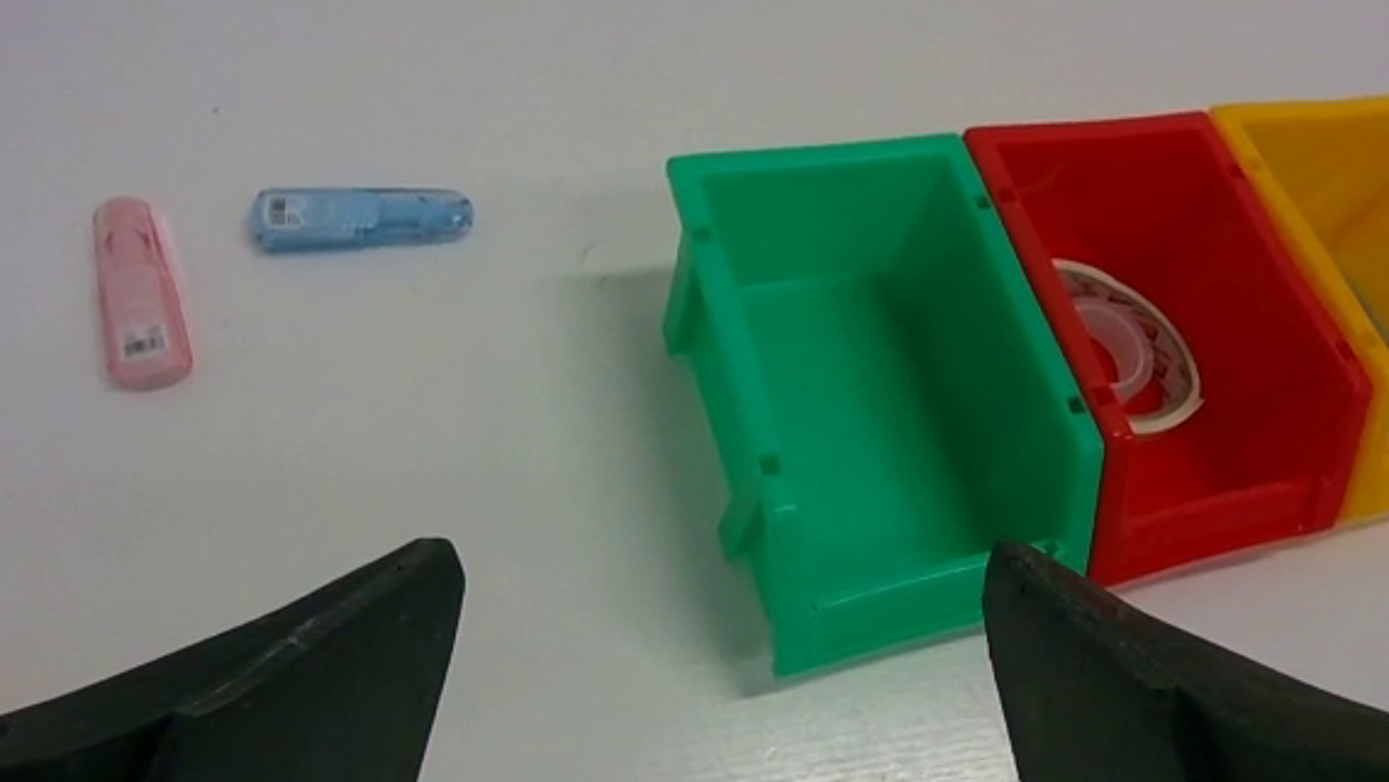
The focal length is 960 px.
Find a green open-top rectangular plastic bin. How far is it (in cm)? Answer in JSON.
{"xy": [897, 415], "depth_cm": 39.7}
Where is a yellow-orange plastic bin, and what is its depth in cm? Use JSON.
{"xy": [1385, 215], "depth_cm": 44.2}
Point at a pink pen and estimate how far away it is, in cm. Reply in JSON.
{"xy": [140, 295], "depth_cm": 34.9}
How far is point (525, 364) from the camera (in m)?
0.379
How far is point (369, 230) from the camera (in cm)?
38.2
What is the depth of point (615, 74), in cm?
45.6
